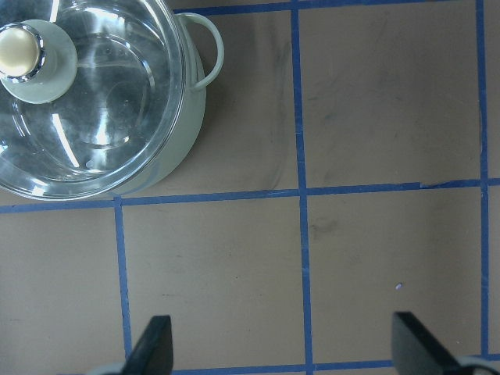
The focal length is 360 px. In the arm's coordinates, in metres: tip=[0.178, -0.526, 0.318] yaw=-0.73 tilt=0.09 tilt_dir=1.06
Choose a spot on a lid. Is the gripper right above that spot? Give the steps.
Lid: at (92, 70)
Going straight down, the gripper lands at: (266, 229)
Error right in the image ≈ -0.177 m
Error up in the image ≈ 0.180 m
Image right, in the arm's axes = (cos(yaw), sin(yaw)) = (cos(-0.73), sin(-0.73)) = (0.745, -0.667)
Image up, in the arm's axes = (-sin(yaw), cos(yaw)) = (0.667, 0.745)
Move = error right · image right + error up · image up = -0.177 · (0.745, -0.667) + 0.180 · (0.667, 0.745) = (-0.012, 0.252) m
Target = tip + move = (0.178, -0.526) + (-0.012, 0.252) = (0.166, -0.274) m
Distance to move = √((-0.012)² + 0.252²) = 0.252 m
Lined up (within 0.02 m)? 0.252 ≥ 0.02, so no
